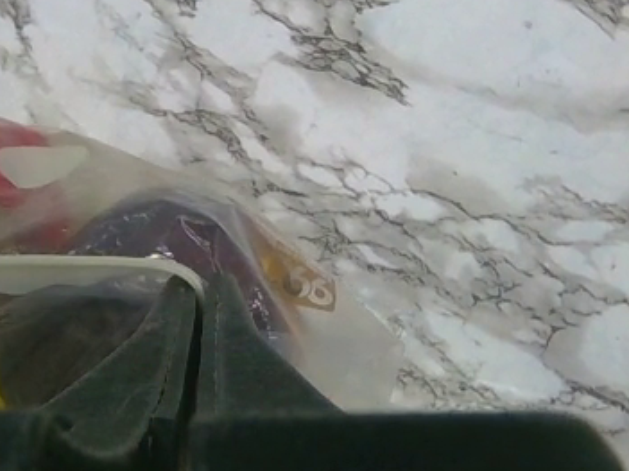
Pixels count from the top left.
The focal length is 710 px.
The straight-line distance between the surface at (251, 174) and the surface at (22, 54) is 5.4 inches.
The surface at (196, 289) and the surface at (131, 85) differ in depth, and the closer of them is the surface at (196, 289).
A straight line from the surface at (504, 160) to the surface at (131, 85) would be 7.8 inches long.
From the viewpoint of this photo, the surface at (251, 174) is 14.2 inches away.
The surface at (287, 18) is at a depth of 14.7 inches.
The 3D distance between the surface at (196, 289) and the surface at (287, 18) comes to 10.7 inches.
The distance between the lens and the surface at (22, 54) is 14.0 inches.
